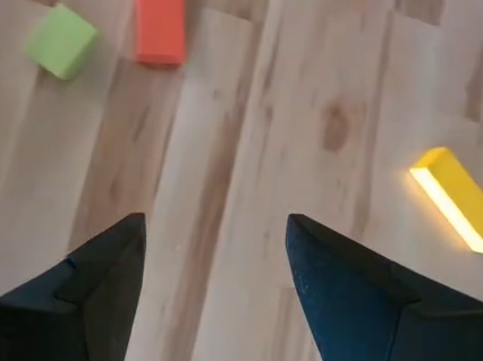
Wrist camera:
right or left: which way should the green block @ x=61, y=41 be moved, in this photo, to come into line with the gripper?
right

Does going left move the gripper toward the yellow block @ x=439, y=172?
no

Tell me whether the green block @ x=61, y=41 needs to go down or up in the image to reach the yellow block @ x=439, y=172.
down

